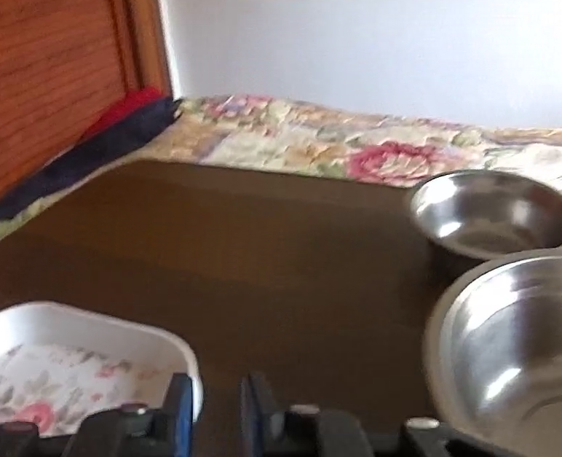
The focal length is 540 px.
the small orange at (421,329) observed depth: not in the image
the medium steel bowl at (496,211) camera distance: 0.39 metres
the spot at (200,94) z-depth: 2.46 metres
